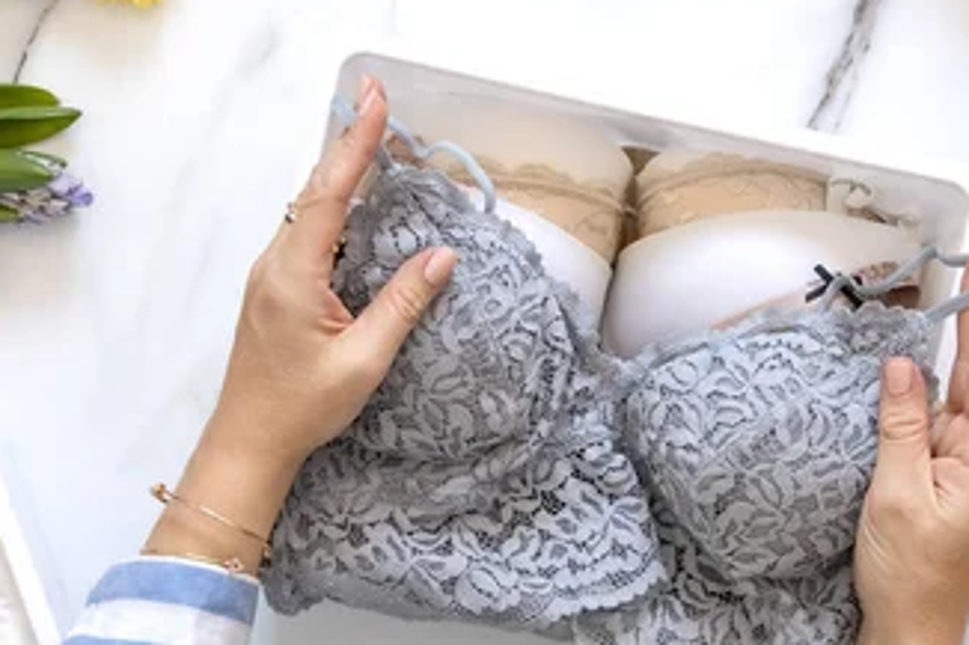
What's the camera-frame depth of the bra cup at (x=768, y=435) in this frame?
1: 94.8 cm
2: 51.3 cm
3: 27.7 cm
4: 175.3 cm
1
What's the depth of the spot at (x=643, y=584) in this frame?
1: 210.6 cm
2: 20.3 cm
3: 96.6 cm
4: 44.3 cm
3
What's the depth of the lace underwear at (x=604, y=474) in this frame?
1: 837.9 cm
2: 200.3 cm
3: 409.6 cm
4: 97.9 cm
4
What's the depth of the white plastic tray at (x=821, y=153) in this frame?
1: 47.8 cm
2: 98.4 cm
2
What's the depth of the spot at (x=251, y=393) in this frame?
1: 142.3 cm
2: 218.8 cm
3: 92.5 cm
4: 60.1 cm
3
